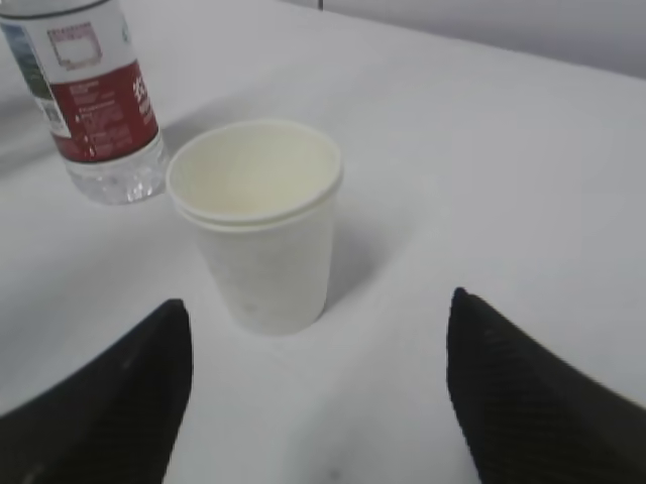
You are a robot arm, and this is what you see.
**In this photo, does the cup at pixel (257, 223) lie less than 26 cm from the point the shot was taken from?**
Yes.

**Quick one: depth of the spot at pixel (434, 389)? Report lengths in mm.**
221 mm.

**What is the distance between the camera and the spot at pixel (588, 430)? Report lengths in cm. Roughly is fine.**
7 cm.

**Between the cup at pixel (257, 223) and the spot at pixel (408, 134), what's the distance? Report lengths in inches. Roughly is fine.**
9 in.

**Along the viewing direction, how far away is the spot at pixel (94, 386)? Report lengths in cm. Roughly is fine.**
8 cm.

